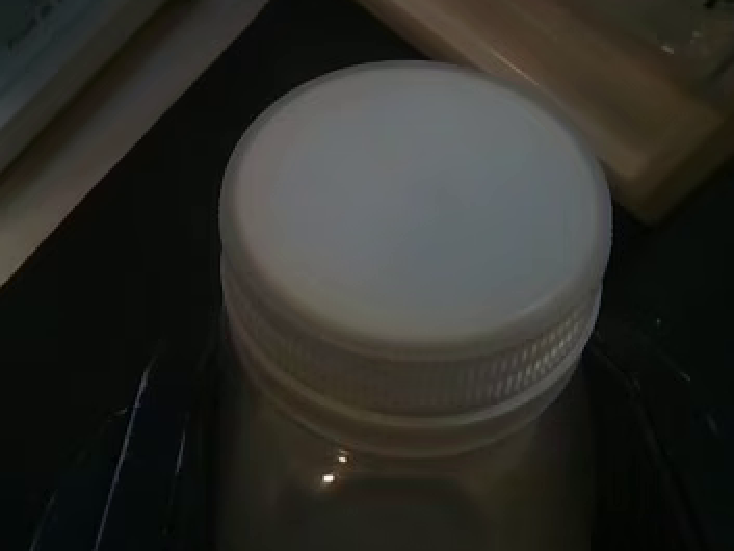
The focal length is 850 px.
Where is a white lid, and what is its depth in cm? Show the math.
Position in the image: (418, 213)
Edge pixels: (223, 240), (608, 240)
Size in pixels = 608 - 223 = 385 px
True size ≈ 3.4 cm
Depth = focal length · true size / size in pixels = 850 · 3.4 / 385 = 7.5 cm
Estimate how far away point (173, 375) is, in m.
0.082
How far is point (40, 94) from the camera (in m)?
0.444
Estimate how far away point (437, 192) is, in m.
0.076
